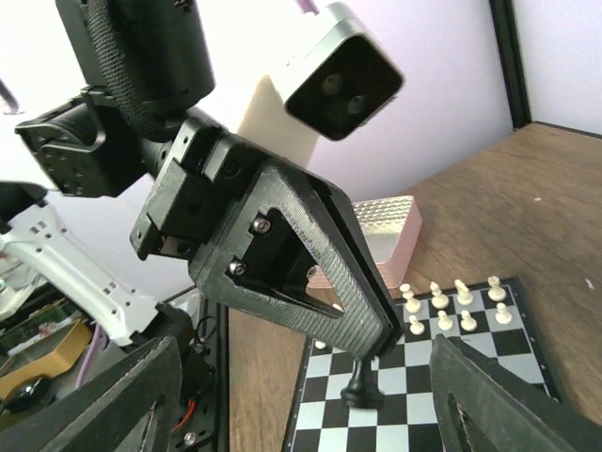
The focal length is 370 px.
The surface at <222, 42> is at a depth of 63.4 centimeters.
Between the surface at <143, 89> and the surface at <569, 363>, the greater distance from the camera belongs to the surface at <569, 363>.
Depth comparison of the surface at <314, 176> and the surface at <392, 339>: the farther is the surface at <314, 176>.
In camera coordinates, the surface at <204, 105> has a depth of 67.3 centimeters.
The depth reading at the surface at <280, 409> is 46.0 centimeters.
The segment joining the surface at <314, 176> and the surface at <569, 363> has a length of 34.8 centimeters.
